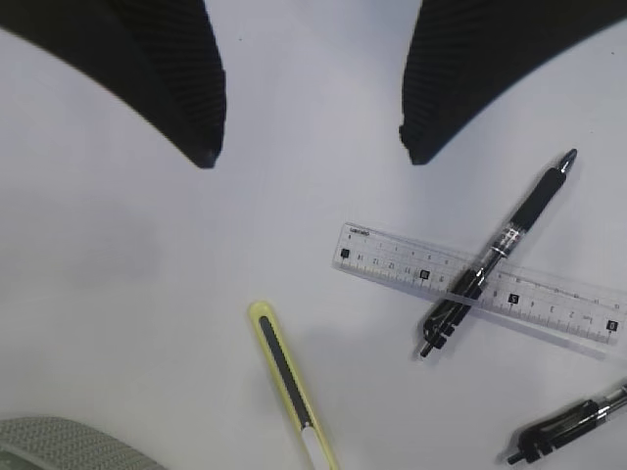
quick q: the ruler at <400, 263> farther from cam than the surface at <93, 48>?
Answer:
Yes.
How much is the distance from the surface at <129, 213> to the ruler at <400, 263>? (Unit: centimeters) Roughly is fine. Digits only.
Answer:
18
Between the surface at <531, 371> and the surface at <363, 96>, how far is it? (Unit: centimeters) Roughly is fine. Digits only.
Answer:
19
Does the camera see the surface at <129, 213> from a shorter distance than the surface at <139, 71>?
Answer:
No.
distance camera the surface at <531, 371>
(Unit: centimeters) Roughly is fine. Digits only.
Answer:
28
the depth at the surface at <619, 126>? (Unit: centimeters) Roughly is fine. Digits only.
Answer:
28
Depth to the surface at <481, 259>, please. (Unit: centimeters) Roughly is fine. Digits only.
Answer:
28
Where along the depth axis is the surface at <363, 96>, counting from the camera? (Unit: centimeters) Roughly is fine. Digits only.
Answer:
30
